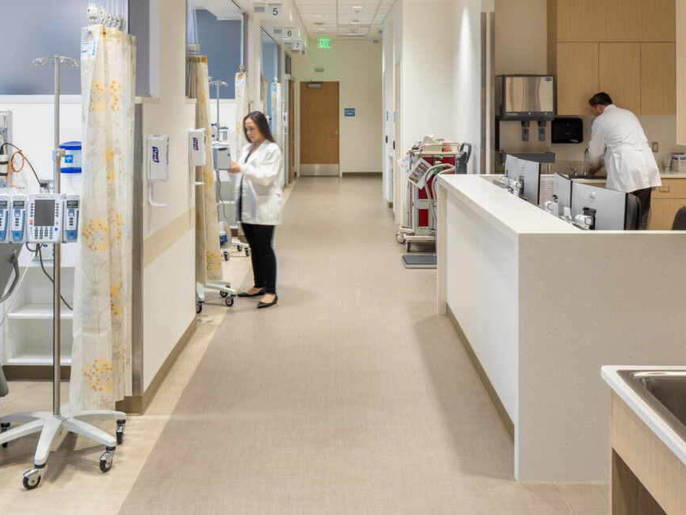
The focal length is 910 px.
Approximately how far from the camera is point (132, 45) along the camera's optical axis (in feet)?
12.9

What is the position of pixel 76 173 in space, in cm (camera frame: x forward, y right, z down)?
(473, -143, -45)

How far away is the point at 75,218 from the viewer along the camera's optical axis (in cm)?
342

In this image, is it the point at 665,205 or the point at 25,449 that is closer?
the point at 25,449

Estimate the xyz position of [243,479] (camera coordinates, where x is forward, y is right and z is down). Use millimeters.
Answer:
(3483, -385, 858)

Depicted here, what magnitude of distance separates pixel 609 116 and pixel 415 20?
3.58m

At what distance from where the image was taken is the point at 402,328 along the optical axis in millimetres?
6234

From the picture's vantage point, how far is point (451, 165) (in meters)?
9.24

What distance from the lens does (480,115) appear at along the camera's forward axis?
873 cm

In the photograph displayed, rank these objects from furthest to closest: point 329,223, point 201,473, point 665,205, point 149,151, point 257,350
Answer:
point 329,223
point 665,205
point 257,350
point 149,151
point 201,473

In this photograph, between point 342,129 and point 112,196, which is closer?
point 112,196

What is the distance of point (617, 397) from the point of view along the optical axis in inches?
88.7

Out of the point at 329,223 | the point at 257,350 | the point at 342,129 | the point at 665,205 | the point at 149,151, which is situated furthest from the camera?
the point at 342,129

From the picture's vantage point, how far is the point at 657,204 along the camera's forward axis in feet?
27.2

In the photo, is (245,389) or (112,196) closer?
(112,196)

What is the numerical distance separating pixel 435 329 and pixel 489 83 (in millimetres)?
3207

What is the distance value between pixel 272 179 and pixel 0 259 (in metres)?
3.25

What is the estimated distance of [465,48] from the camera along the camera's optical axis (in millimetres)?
9547

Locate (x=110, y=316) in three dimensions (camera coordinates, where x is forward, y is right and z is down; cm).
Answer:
(378, -99, 25)

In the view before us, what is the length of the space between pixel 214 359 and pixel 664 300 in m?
2.72

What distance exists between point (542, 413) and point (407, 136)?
25.3 feet

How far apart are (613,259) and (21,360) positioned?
122 inches

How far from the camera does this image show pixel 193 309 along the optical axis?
19.4 ft
